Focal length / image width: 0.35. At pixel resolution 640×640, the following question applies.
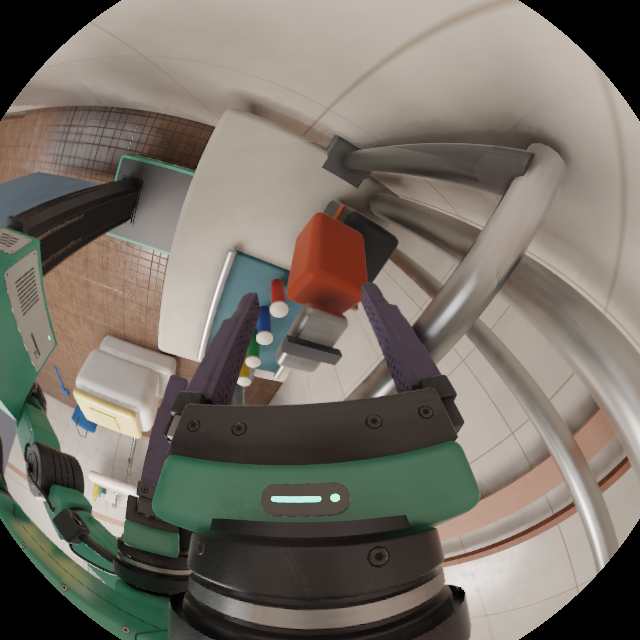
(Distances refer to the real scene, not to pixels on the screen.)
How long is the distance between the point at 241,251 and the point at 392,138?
328 mm

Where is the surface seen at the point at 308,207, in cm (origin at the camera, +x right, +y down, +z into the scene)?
(-2.1, -20.8, 38.4)

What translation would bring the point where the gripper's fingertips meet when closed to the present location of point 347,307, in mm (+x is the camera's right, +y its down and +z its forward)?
(37, 4, 71)

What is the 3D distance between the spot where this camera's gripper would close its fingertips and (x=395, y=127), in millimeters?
217

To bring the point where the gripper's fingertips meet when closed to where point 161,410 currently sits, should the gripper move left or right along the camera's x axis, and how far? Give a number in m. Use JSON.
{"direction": "left", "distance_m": 0.113}

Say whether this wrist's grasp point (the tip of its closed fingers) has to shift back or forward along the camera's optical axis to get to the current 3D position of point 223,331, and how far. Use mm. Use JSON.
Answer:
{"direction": "back", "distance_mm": 49}

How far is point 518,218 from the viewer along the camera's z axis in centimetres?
7.4

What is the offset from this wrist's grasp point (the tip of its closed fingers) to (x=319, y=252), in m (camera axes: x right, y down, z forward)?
(0.007, -0.046, 0.039)

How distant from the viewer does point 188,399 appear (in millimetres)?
73

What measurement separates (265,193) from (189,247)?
180 millimetres

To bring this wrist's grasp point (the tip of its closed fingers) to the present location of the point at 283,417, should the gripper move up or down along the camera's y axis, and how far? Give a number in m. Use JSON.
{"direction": "down", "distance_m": 0.044}

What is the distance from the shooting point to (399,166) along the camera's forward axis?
188mm

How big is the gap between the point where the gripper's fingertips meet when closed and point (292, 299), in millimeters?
69

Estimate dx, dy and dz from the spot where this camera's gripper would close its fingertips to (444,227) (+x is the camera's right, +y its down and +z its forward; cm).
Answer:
(15.2, -9.0, 5.4)

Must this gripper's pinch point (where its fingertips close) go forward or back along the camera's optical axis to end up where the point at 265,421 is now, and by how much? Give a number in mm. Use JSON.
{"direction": "back", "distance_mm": 110}

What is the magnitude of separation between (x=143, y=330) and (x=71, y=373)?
1.518 metres

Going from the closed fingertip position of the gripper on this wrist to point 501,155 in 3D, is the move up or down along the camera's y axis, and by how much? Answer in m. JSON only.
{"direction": "up", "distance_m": 0.079}

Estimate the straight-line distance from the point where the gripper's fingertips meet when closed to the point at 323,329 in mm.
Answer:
53

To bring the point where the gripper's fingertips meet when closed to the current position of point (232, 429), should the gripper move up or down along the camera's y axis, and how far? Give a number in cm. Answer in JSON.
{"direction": "down", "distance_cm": 4.7}

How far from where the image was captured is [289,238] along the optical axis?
0.414 meters
